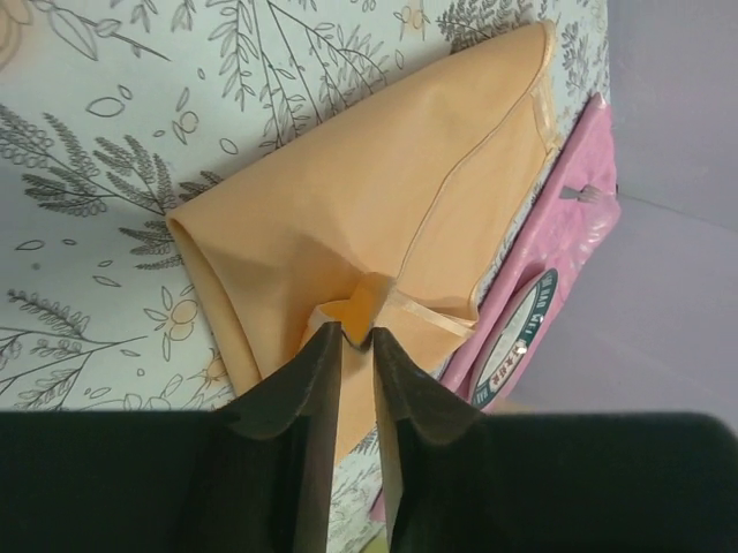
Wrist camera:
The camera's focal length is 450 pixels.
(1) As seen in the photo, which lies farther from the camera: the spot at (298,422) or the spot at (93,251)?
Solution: The spot at (93,251)
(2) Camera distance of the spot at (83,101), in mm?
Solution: Approximately 109 millimetres
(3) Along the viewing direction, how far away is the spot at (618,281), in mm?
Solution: Approximately 779 millimetres
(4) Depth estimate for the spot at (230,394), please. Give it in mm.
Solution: Approximately 206 millimetres
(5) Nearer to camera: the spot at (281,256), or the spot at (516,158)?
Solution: The spot at (281,256)
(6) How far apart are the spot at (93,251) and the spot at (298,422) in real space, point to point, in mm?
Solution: Approximately 93 millimetres
